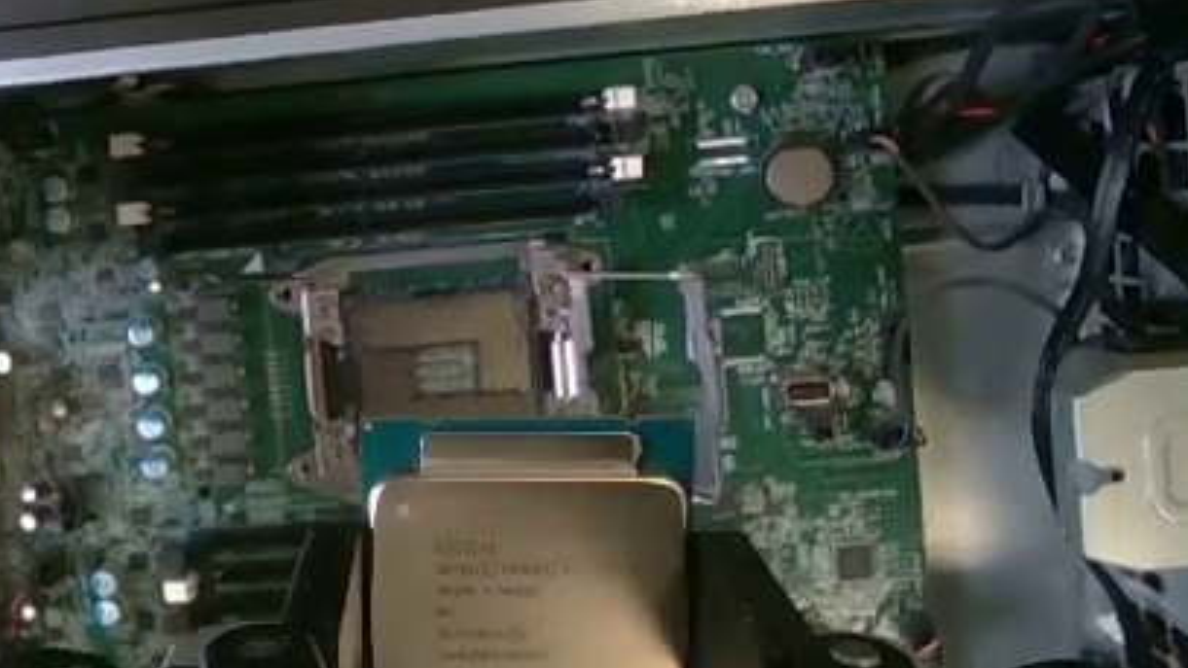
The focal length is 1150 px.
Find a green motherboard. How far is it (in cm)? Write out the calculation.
Location: (150, 240)
Edges: (6, 388), (892, 336)
Size in the image = sqrt((892 - 6)^2 + (388 - 336)^2) = 888 px
Actual size: about 27.7 cm
Depth = focal length * actual size / size in the image = 1150 * 27.7 / 888 = 35.9 cm
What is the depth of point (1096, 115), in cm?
34.5
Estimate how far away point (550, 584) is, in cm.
13.7
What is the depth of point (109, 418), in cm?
36.3
